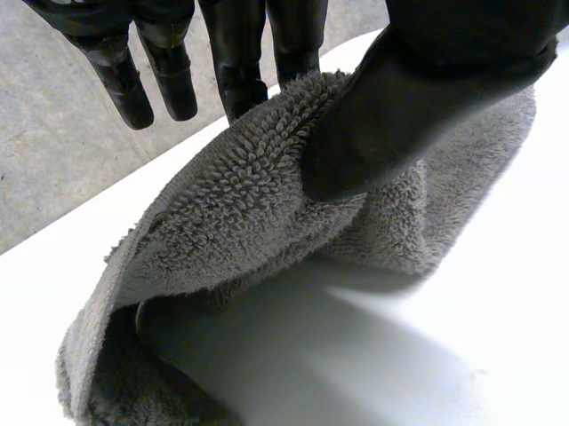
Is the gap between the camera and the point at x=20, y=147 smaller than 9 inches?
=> no
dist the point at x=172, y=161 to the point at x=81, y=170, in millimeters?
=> around 159 millimeters
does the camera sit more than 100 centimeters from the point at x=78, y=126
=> no
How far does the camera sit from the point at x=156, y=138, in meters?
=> around 0.687 meters
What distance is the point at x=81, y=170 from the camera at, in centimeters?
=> around 61.6 centimeters
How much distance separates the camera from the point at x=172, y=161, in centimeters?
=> around 63.2 centimeters
